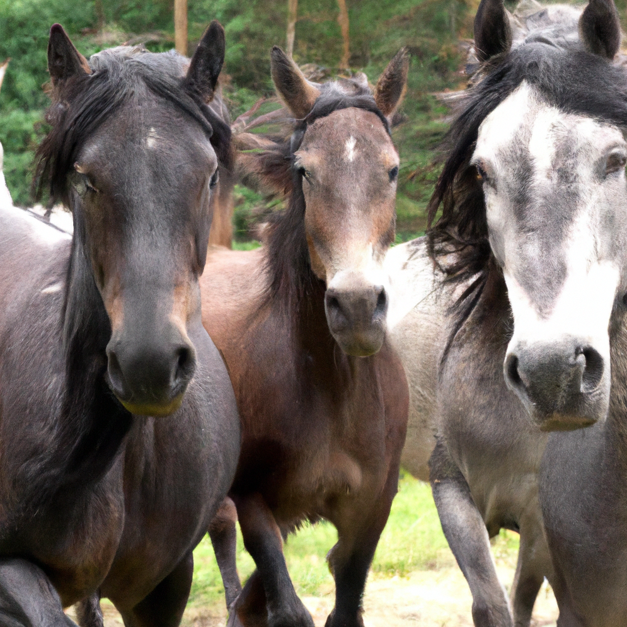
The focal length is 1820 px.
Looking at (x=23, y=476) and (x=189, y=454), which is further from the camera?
(x=189, y=454)

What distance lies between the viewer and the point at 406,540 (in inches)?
559

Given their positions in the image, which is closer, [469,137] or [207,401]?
[469,137]

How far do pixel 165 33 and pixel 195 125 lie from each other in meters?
14.7

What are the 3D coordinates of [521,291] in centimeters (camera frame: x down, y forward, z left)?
(-6, 484, -55)

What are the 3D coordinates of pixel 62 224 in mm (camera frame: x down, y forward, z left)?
(-582, 11901, 1643)

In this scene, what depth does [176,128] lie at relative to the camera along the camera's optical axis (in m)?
5.28

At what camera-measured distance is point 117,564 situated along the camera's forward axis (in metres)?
6.24

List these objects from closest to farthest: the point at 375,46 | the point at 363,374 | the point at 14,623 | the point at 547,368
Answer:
the point at 547,368 < the point at 14,623 < the point at 363,374 < the point at 375,46

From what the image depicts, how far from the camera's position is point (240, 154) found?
9.13 m

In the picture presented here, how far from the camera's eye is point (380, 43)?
21891mm

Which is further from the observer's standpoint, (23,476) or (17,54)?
(17,54)

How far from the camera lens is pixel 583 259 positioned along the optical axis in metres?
4.72

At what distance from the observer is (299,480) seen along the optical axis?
8.02 m

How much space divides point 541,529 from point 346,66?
13.1 m

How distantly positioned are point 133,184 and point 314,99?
344 cm

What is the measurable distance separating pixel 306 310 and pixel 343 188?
1.07 metres

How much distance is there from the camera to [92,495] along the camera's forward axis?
5684 millimetres

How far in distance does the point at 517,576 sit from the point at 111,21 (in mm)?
14804

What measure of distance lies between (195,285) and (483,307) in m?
1.32

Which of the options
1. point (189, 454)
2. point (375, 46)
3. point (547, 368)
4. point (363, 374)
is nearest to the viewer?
point (547, 368)

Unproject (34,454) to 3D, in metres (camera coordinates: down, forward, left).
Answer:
(0.43, 5.55, 0.85)

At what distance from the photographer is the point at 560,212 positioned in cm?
482
